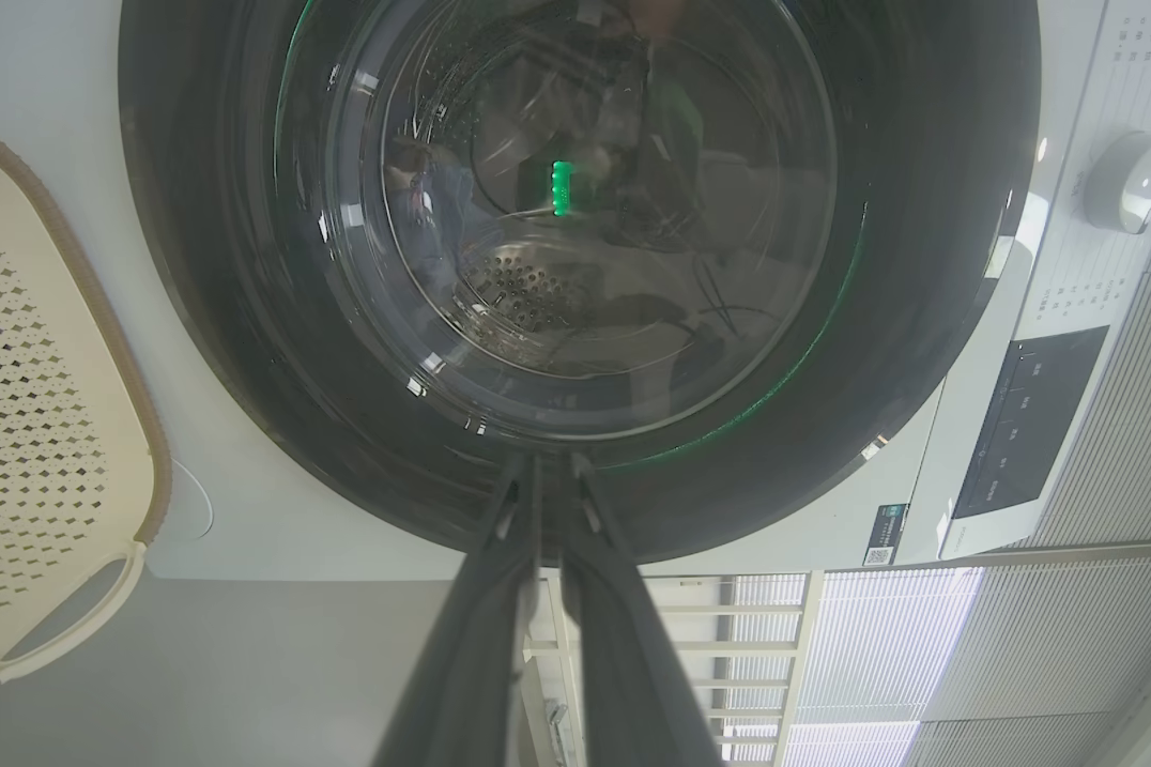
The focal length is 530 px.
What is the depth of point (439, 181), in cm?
36.4
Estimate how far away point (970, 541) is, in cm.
44.4
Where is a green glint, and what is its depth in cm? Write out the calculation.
Pixel: (559, 164)
Edge pixels: (558, 215), (563, 162)
Apparent span = √((563 - 558)² + (215 - 162)²) = 53 px
Physical span ≈ 3.5 cm
Depth = focal length · physical span / apparent span = 530 · 3.5 / 53 = 35.0 cm
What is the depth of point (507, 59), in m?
0.33
